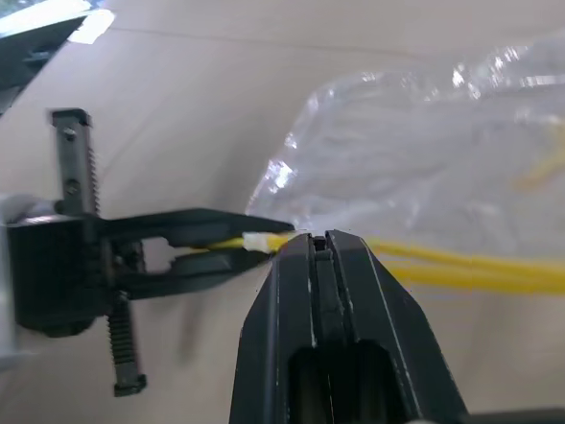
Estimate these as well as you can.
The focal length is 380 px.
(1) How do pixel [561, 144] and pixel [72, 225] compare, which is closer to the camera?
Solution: Pixel [72, 225]
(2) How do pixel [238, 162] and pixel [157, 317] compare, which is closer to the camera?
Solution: Pixel [157, 317]
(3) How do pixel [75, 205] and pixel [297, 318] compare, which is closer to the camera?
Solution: Pixel [297, 318]
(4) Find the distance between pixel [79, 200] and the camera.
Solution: 152 mm
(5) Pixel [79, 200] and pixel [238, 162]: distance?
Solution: 115 mm
